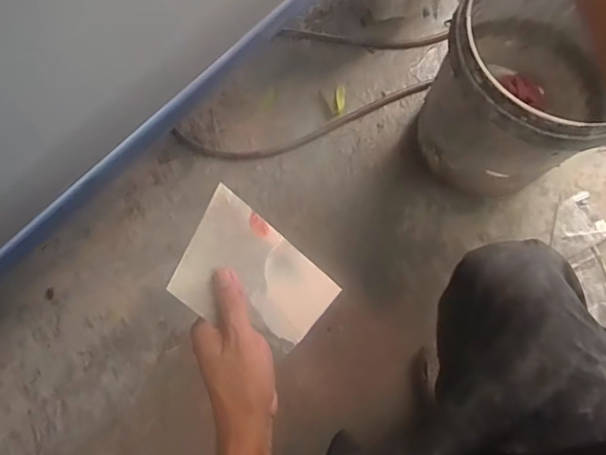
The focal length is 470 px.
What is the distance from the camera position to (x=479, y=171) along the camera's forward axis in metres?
0.80

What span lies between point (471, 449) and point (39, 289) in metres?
0.76

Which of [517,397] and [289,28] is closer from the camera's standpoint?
[517,397]

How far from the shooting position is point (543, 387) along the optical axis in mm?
453

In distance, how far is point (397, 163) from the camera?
0.93m

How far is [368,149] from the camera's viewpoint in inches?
36.95

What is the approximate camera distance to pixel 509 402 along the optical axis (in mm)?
449

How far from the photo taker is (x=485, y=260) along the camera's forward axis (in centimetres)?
48.6

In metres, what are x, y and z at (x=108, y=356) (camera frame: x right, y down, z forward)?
(-0.337, 0.223, 0.815)

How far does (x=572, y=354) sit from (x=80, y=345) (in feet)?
2.46

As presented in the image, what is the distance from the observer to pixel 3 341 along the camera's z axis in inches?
32.66

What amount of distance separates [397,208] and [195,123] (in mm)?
438

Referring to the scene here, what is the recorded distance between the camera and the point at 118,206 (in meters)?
0.90

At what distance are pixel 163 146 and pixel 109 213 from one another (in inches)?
6.42

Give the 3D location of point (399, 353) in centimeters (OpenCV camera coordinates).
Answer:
(16.4, 21.4, 80.4)

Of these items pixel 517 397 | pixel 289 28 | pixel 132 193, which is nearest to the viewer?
pixel 517 397

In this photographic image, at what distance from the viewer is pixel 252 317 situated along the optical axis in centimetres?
39.4

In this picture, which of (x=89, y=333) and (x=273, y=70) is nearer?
(x=89, y=333)

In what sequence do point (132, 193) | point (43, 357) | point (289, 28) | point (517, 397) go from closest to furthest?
1. point (517, 397)
2. point (43, 357)
3. point (132, 193)
4. point (289, 28)

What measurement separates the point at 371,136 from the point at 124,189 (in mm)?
496

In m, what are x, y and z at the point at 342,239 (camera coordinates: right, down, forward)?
(0.075, 0.023, 0.896)

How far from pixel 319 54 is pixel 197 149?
0.33m

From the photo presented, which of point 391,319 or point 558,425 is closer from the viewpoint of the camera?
point 558,425
